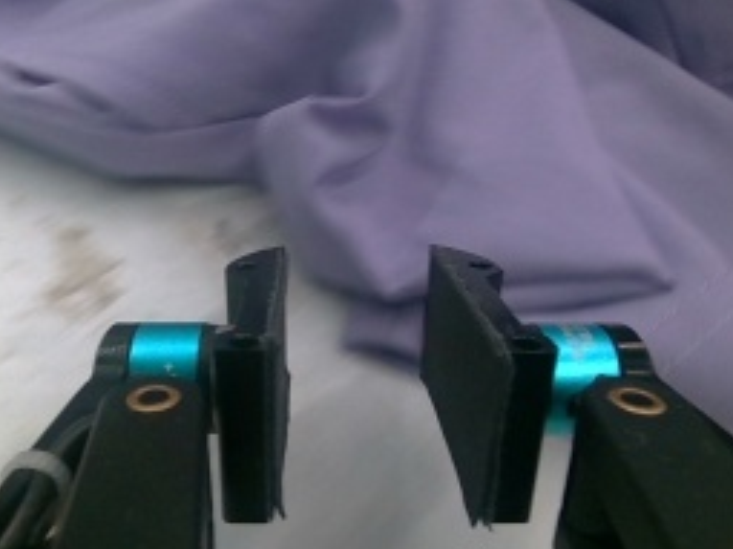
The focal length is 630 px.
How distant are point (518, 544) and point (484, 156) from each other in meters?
0.080

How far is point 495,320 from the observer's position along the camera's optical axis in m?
0.081

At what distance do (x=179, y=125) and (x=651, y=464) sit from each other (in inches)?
4.18

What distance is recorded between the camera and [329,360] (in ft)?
0.386

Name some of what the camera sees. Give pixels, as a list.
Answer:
- shorts (556, 136)

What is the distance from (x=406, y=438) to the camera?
0.116 metres

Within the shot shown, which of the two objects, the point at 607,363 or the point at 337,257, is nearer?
the point at 607,363

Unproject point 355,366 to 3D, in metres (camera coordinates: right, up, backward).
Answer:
(-0.002, -0.017, -0.118)

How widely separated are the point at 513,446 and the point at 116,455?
45 millimetres

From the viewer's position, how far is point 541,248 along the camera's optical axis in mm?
126

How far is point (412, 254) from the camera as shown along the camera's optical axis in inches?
4.64

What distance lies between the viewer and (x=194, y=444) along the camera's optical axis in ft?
0.204

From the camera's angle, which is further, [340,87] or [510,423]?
[340,87]

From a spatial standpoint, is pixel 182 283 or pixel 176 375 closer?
pixel 176 375

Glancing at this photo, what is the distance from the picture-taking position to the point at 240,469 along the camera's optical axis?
7.6 centimetres

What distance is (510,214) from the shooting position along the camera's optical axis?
131 millimetres

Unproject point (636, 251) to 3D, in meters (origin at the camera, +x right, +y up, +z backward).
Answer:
(0.054, 0.004, -0.132)
